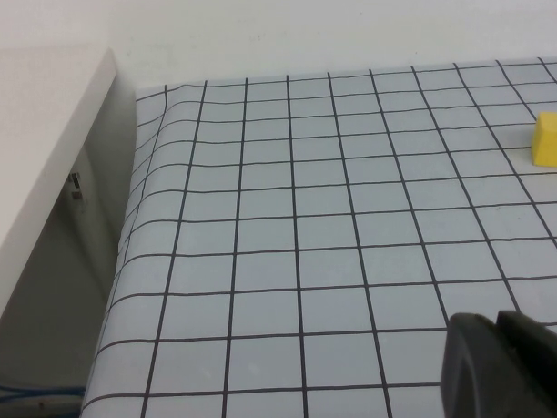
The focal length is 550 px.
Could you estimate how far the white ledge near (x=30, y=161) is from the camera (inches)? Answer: The camera is 18.6 inches from the white ledge near (x=30, y=161).
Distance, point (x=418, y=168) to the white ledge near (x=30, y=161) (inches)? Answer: Just about 13.6 inches.
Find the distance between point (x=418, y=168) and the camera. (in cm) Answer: Roughly 52.2 centimeters.
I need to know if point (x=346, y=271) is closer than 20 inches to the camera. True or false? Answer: True
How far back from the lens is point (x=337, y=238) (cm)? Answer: Roughly 45.2 centimeters.
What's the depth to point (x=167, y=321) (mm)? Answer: About 393 millimeters from the camera.
